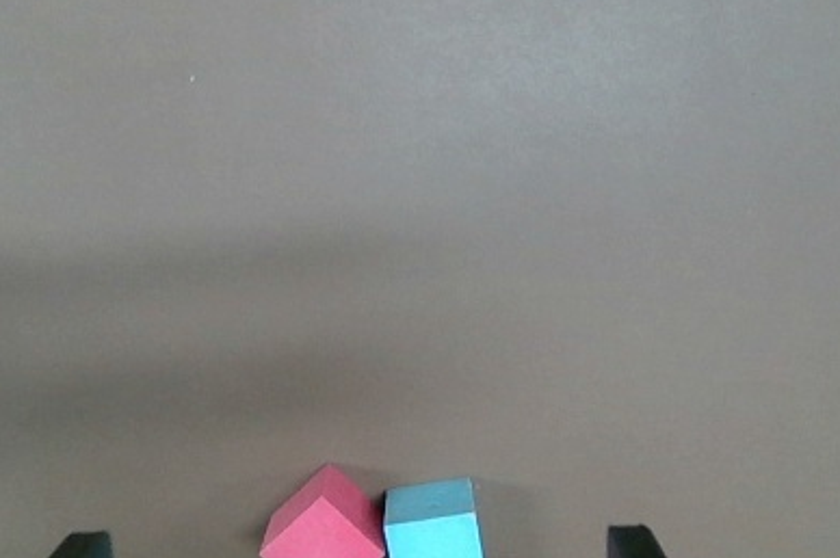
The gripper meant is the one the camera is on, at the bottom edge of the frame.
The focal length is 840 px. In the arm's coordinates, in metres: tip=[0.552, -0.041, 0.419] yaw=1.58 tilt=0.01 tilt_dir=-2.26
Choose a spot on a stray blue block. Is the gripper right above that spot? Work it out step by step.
Stray blue block: at (429, 517)
Spot straight below the gripper: (401, 252)
Error right in the picture ~ 0.017 m
Error up in the picture ~ -0.172 m
Picture right, in the arm's axes = (cos(yaw), sin(yaw)) = (cos(1.58), sin(1.58)) = (-0.009, 1.000)
Picture up, in the arm's axes = (-sin(yaw), cos(yaw)) = (-1.000, -0.009)
Move = error right * picture right + error up * picture up = 0.017 * (-0.009, 1.000) + (-0.172) * (-1.000, -0.009) = (0.172, 0.019) m
New position = tip + move = (0.552, -0.041) + (0.172, 0.019) = (0.724, -0.022) m
Distance to move = sqrt(0.172**2 + 0.019**2) = 0.173 m
Lined up (within 0.02 m)? 0.173 >= 0.02, so no
